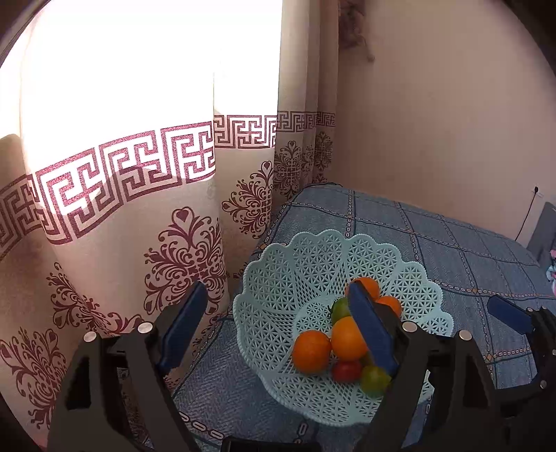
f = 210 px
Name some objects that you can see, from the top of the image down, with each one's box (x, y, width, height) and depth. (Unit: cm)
- light blue plastic basket: [233, 230, 220, 196], 23.0 cm
- orange fruit: [345, 277, 35, 23], 21.3 cm
- orange fruit: [375, 296, 27, 22], 18.7 cm
- green fruit: [330, 297, 21, 28], 19.2 cm
- orange fruit: [331, 316, 38, 45], 14.7 cm
- orange fruit: [292, 330, 40, 44], 14.8 cm
- red fruit: [332, 361, 30, 22], 14.3 cm
- green fruit: [360, 366, 31, 32], 12.3 cm

